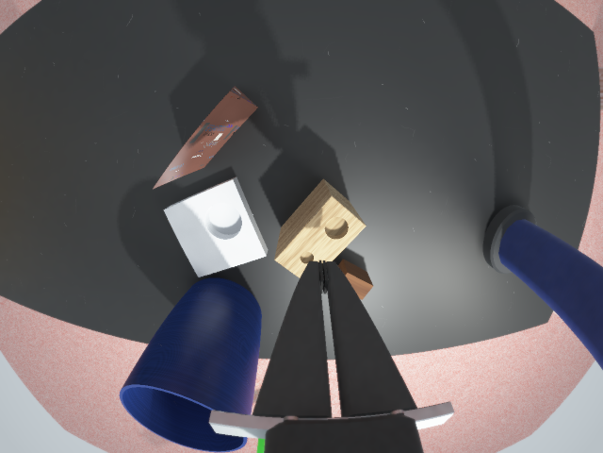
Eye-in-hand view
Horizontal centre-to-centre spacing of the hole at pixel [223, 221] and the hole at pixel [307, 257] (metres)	0.08
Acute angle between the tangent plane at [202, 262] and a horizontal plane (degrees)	0
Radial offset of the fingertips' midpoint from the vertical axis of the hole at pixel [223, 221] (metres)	0.09
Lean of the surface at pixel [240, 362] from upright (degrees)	1
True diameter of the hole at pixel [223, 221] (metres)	0.04
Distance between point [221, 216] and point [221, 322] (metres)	0.11
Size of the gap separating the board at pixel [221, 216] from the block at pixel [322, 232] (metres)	0.02
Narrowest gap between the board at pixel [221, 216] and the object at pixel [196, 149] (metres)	0.02
